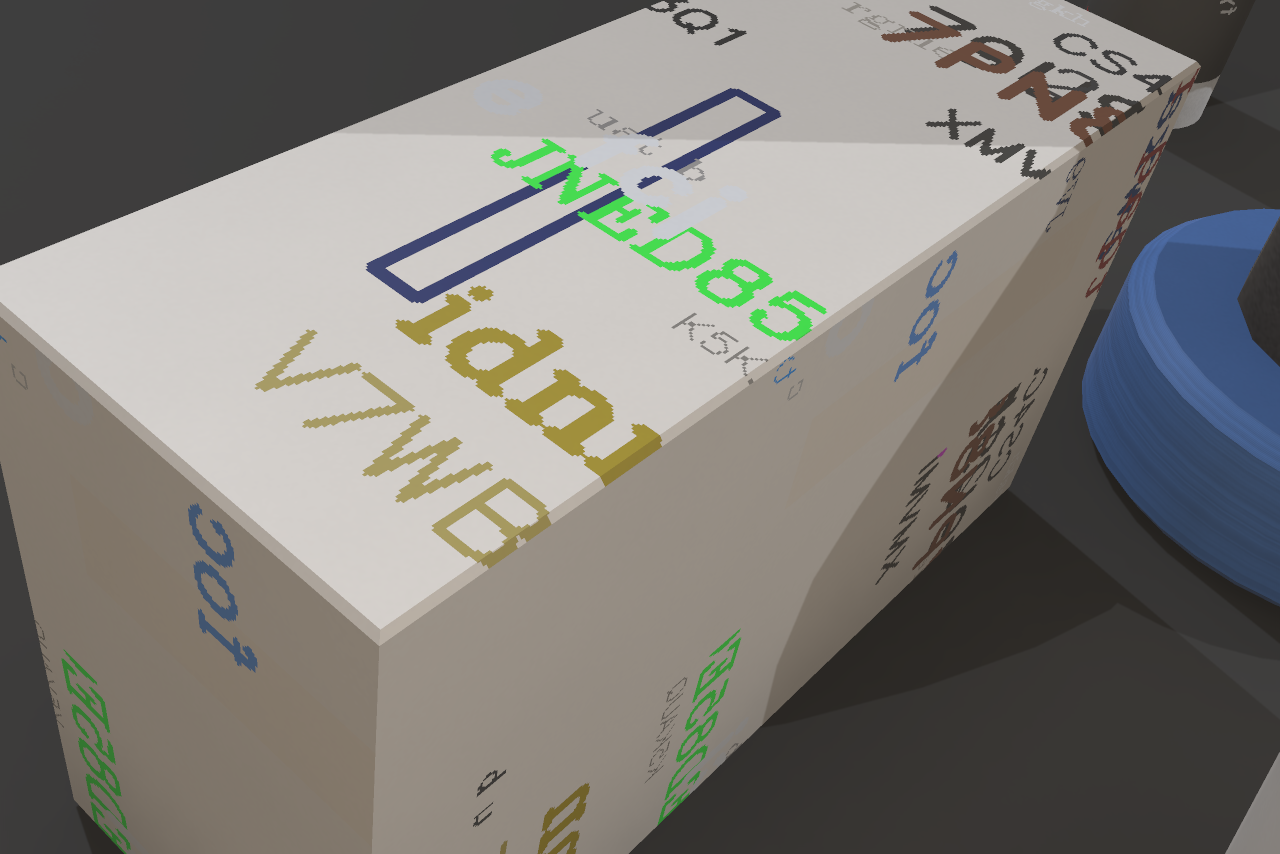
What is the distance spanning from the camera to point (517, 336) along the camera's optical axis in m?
0.15

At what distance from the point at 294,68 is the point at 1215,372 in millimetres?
238

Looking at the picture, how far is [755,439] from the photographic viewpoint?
16.2 cm

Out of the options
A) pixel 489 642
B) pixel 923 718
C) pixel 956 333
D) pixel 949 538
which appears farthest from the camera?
pixel 949 538

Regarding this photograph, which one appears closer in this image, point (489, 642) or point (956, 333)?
point (489, 642)

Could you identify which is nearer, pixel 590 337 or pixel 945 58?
pixel 590 337

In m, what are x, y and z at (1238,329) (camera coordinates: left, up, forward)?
(-0.119, 0.019, 0.283)

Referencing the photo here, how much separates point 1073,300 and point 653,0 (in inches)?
8.84

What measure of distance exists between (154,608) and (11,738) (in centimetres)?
8.3

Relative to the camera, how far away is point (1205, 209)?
386mm

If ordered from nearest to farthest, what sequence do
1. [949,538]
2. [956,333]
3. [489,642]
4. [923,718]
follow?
[489,642] → [956,333] → [923,718] → [949,538]

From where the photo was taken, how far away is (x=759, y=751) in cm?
23.4

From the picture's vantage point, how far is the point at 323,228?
15.9cm

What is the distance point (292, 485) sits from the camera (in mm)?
130

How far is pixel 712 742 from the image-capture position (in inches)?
8.60

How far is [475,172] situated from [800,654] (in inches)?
3.98

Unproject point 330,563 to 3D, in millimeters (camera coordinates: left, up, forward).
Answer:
(27, -12, 124)

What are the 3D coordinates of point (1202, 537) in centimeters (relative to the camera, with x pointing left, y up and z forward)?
(-10.9, -2.1, 27.5)

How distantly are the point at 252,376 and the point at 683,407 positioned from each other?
43mm

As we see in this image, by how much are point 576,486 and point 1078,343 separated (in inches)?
8.87

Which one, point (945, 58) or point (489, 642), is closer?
point (489, 642)

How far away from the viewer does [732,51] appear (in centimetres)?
20.5

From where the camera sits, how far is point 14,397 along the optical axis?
0.491ft
